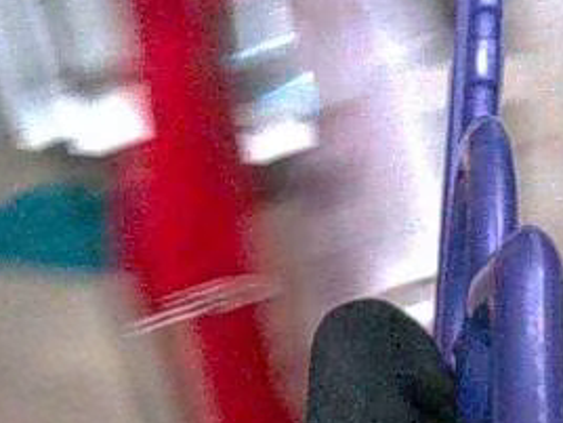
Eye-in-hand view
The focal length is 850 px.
> From this vantage point, how far off is the surface at 341,363, in centimetres?
~7.6 cm.
> Is the separation between the surface at 335,339 and the camera under 6 cm? Yes or no?
No.
> Depth reading at the surface at 545,369, in centimetres?
~6.2 cm.
> I'd like the distance from the camera to the surface at 503,320. [centimetres]
~6.7 cm.
> The surface at 196,312 is it farther from camera than the surface at 326,417? Yes or no?
Yes.
> The surface at 557,369 — depth, in centimetres?
~6.3 cm.
> Could you tell me how far apart the surface at 341,363 and the surface at 326,417 really are, in centimetres?
~0.7 cm.
> What's the distance between the surface at 545,369 and the surface at 335,339, in centimetres?
~2.3 cm.
